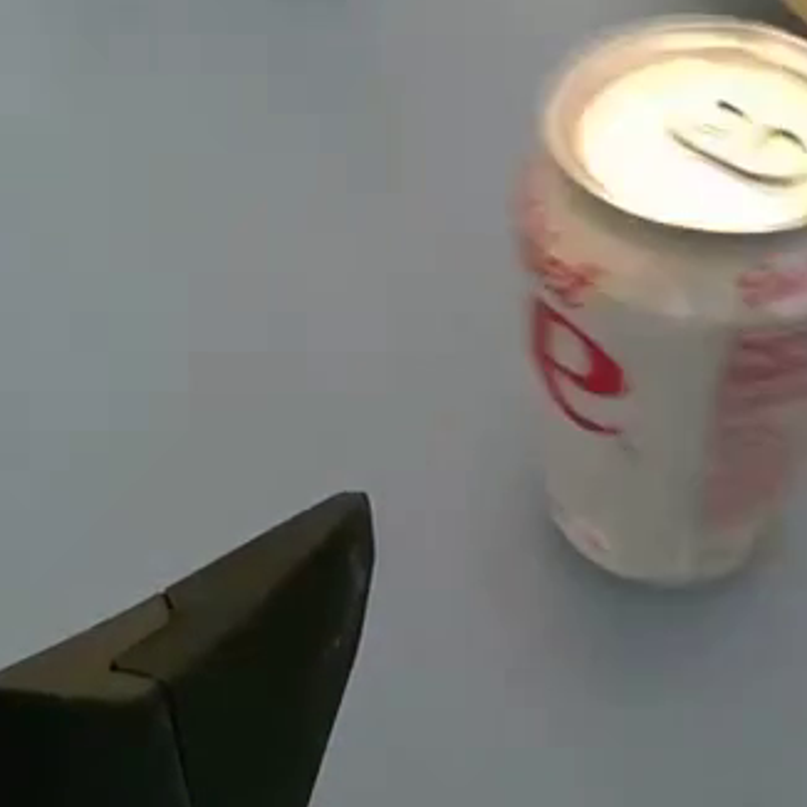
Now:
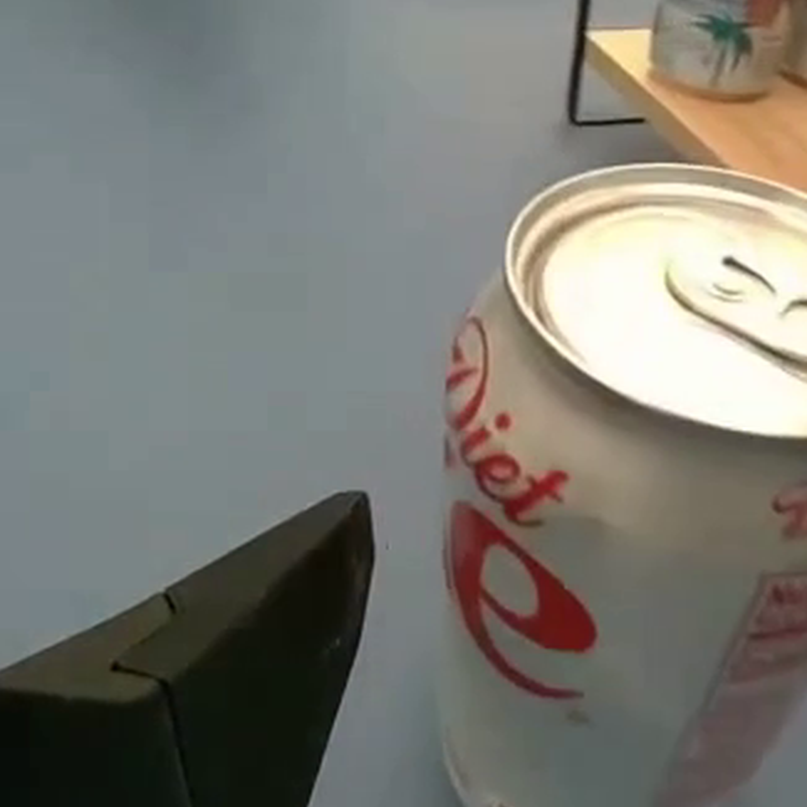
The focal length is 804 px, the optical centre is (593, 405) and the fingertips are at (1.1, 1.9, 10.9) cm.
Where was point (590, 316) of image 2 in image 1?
[613, 157]
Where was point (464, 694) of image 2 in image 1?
[550, 437]
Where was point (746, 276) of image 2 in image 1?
[734, 114]
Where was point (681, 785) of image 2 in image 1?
[709, 501]
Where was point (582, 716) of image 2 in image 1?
[629, 447]
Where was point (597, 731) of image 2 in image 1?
[641, 458]
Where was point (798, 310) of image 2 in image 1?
[772, 138]
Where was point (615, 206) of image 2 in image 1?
[637, 65]
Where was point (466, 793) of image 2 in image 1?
[566, 527]
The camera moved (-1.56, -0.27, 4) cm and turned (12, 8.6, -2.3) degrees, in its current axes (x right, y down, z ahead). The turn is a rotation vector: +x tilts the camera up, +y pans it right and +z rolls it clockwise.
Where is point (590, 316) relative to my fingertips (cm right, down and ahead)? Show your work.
Same point in image 1: (613, 157)
Lens distortion: small
Corrected for the turn = (613, 157) rotated by (-12, -8.6, 2.3) degrees = (499, 330)
Disparity in x = 499 - 590 = -91 px
Pixels from centre = 499 - 593 = -94 px
Depth = (focal length * move right - pixels from centre * move ahead) / disparity = (804 * (-1.56) - (-94) * 4) / (-91) = (-1254.24 - (-376)) / (-91) = -878.24 / (-91) = 9.7 cm
Right of the camera = (x - centre x) * depth / focal length = (590 - 593) * 9.7 / 804 = 0.0 cm
Down from the camera = (y - centre y) * depth / focal length = (316 - 405) * 9.7 / 804 = -1.1 cm
From the fingertips = (right, down, depth) - fingertips = (0.0, -1.1, 9.7) - (1.1, 1.9, 10.9) = (-1.1, -3.0, -1.2) cm
If I closed now, would that point be between the fingertips? no
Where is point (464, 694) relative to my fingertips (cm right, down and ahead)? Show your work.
Same point in image 1: (550, 437)
Lens distortion: small
Corrected for the turn = (550, 437) rotated by (-12, -8.6, 2.3) degrees = (419, 608)
Disparity in y = 608 - 694 = -86 px
Pixels from centre = 608 - 405 = 203 px
Depth = (focal length * move down - pixels from centre * move ahead) / disparity = (804 * (-0.27) - 203 * 4) / (-86) = (-217.08 - 812) / (-86) = -1029.08 / (-86) = 12.0 cm
Right of the camera = (x - centre x) * depth / focal length = (464 - 593) * 12.0 / 804 = -1.9 cm
Down from the camera = (y - centre y) * depth / focal length = (694 - 405) * 12.0 / 804 = 4.3 cm
From the fingertips = (right, down, depth) - fingertips = (-1.9, 4.3, 12.0) - (1.1, 1.9, 10.9) = (-3.0, 2.4, 1.1) cm
If I closed now, would that point be between the fingertips? no
